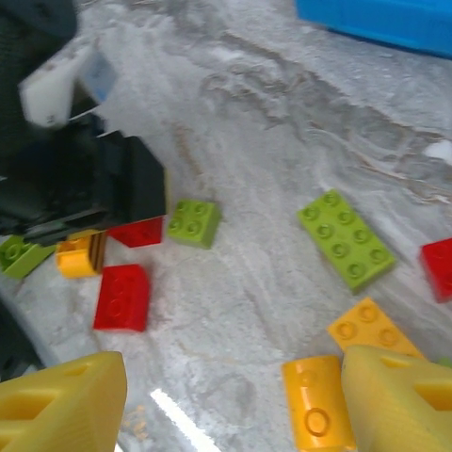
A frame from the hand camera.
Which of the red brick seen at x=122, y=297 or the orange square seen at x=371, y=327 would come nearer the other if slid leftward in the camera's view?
The orange square.
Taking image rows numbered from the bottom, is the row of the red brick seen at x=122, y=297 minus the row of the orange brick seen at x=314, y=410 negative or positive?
Positive.
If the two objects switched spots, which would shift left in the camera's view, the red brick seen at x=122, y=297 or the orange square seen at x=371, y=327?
The orange square.
